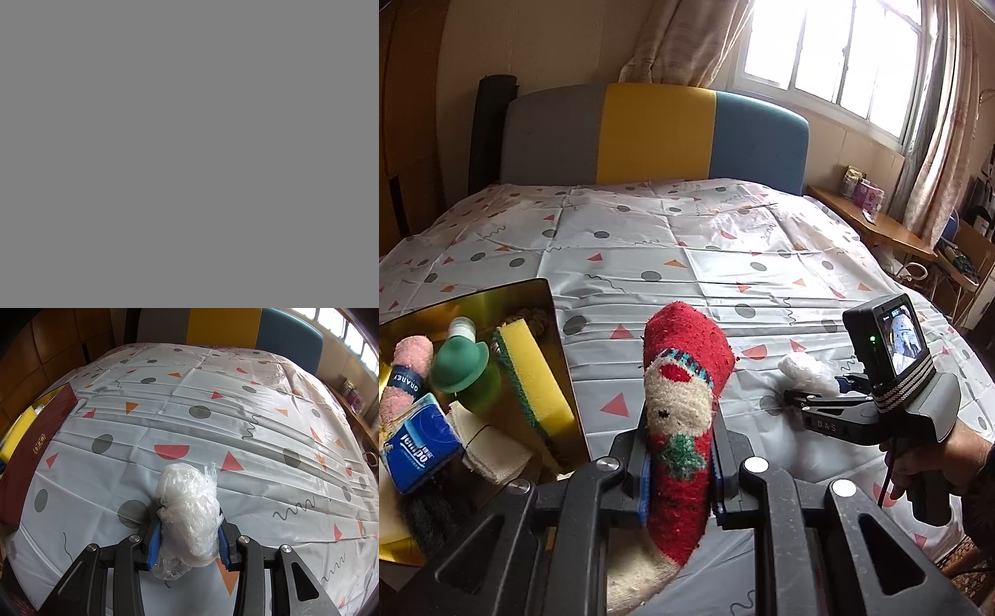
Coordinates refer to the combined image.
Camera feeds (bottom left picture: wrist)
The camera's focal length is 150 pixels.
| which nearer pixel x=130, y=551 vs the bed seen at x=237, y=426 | Pixel x=130, y=551. |
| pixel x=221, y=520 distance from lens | 0.094 m. |
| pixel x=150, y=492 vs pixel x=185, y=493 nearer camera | Pixel x=185, y=493. |
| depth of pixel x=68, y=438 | 0.159 m. |
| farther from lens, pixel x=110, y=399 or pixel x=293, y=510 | Pixel x=110, y=399. |
